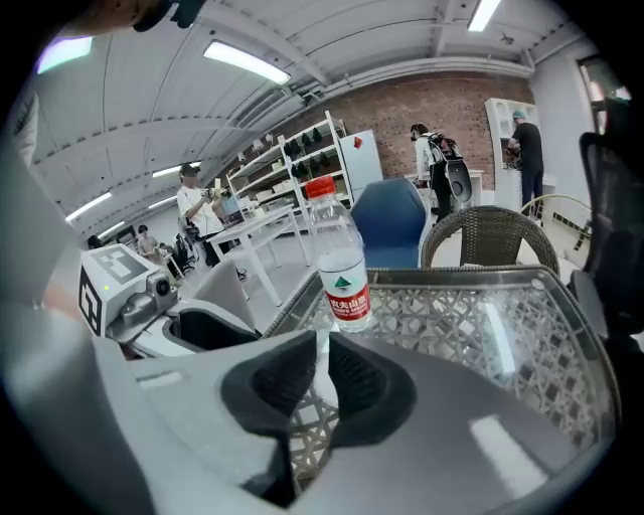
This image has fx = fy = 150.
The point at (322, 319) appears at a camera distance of 29.5 cm.
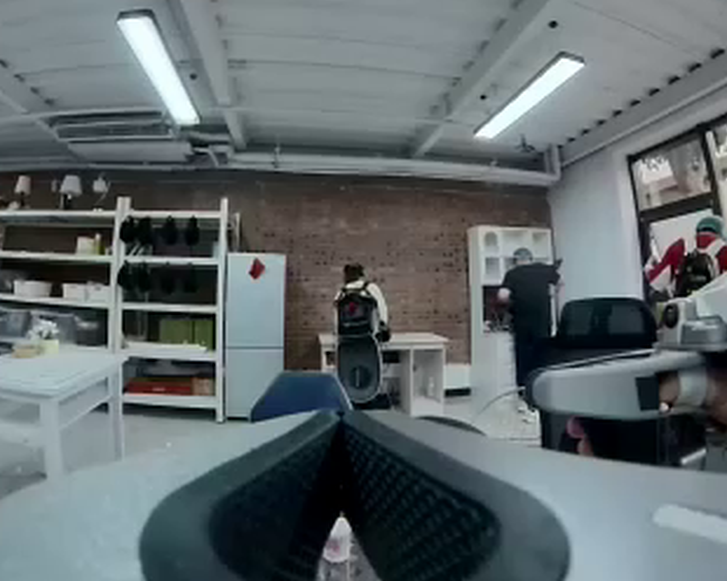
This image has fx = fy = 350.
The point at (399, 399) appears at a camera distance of 368.6 cm.
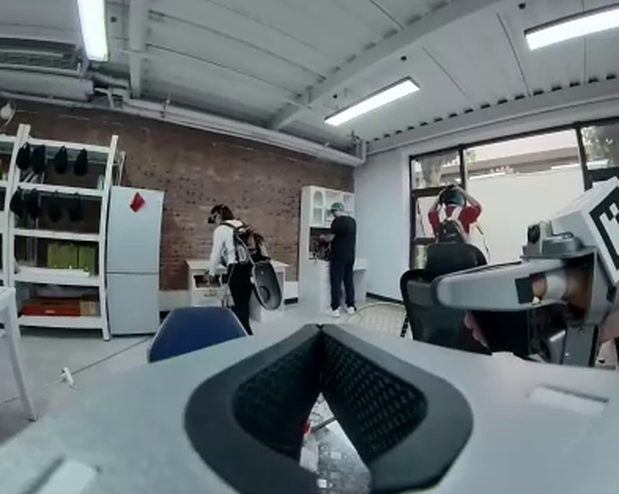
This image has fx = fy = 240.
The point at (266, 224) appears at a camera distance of 357.1 cm.
